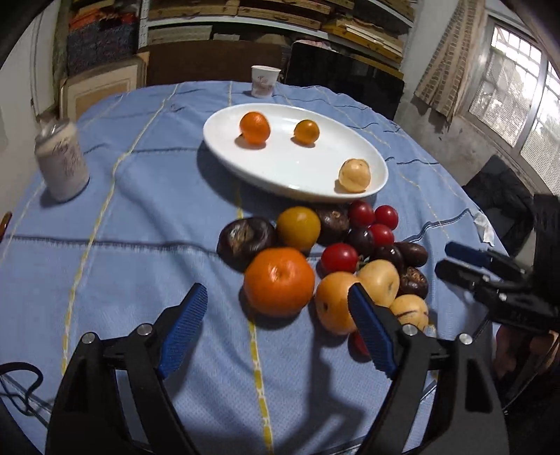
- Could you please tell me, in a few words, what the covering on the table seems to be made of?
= Woven fabric
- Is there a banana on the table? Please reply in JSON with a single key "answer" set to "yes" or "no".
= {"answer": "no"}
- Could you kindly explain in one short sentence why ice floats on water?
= Ice floats because it is less dense than liquid water.
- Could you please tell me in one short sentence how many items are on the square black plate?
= The plate is actually white and oval, and it holds three items.
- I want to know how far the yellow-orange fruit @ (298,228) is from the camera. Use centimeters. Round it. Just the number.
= 17
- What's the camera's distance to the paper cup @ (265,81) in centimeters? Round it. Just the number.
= 43
